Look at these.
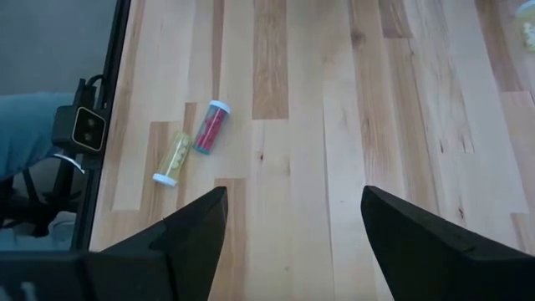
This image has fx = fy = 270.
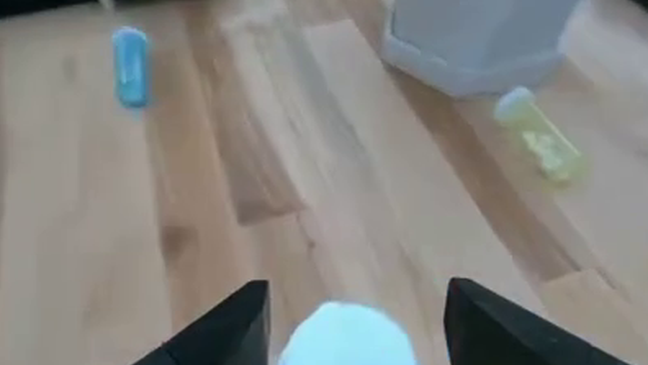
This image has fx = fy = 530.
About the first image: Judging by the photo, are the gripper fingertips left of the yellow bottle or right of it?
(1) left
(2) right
(2) right
